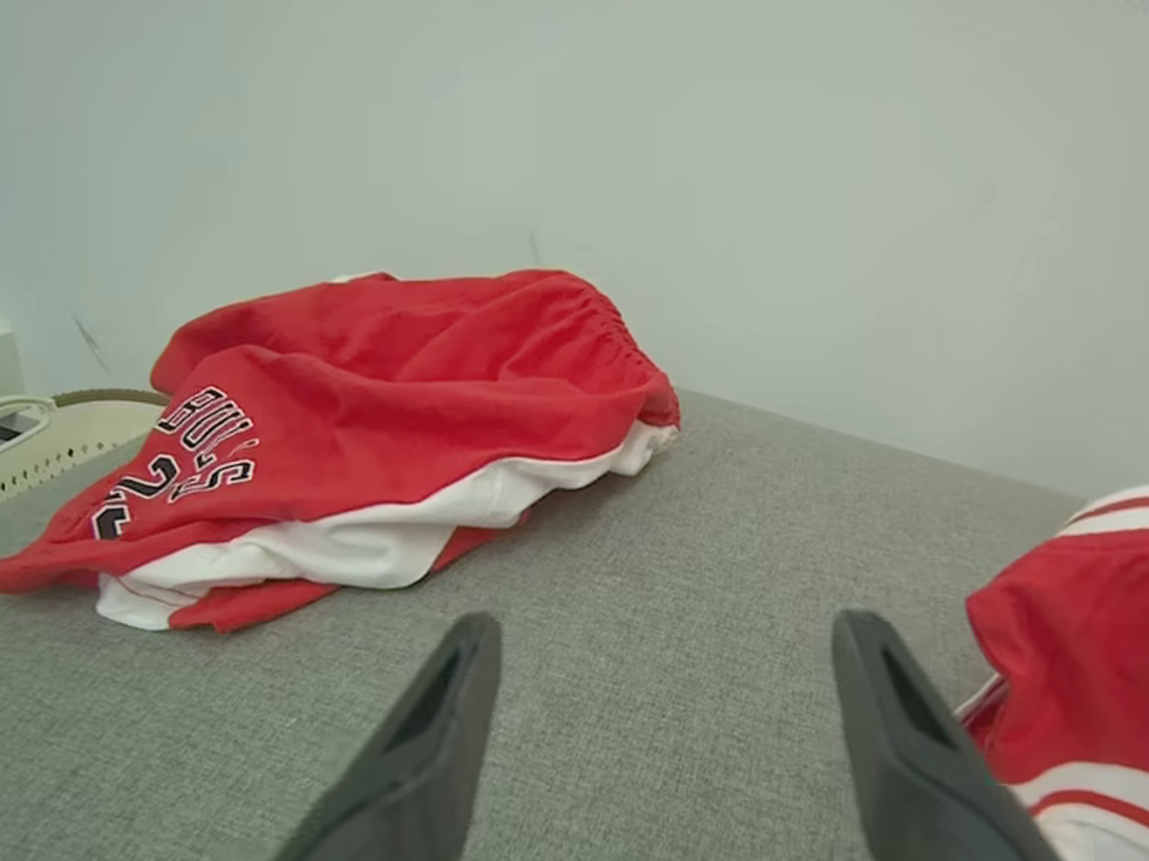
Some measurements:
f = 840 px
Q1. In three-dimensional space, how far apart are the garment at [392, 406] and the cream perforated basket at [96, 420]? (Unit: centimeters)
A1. about 61 centimeters

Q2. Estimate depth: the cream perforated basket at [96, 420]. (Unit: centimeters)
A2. about 74 centimeters

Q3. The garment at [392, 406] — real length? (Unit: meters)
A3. about 0.22 meters

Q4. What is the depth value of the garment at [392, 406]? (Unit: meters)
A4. about 0.28 meters

